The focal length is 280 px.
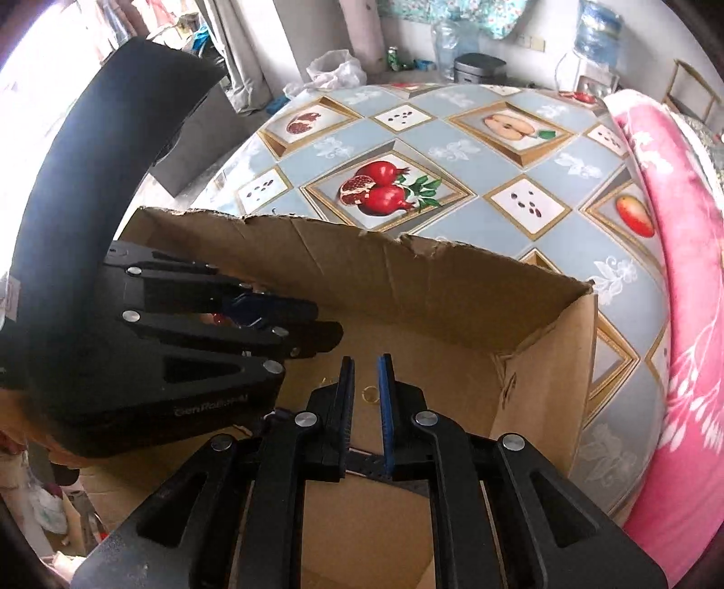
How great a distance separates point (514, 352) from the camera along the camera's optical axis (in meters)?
0.154

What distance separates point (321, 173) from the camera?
288 mm

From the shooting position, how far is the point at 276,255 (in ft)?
0.513

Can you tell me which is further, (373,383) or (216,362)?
(373,383)

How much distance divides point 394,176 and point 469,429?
0.240 meters

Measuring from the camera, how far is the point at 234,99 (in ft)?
3.980

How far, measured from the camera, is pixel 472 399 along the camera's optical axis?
168 mm

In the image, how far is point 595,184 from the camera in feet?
0.666

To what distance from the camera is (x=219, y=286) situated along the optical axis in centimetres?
12.8

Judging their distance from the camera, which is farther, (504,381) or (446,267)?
(504,381)

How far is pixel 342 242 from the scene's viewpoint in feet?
0.392

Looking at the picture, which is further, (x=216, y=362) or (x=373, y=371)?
(x=373, y=371)

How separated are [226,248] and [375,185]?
16.1 centimetres

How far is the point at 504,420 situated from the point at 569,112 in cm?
42.2

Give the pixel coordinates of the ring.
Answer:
[370,393]

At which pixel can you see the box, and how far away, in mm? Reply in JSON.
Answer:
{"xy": [452, 290], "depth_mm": 120}

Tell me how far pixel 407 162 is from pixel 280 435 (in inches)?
11.04

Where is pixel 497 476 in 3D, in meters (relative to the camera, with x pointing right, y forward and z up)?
(0.037, 0.062, -0.051)

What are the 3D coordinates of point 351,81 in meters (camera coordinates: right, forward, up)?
(-0.090, 1.107, 1.105)
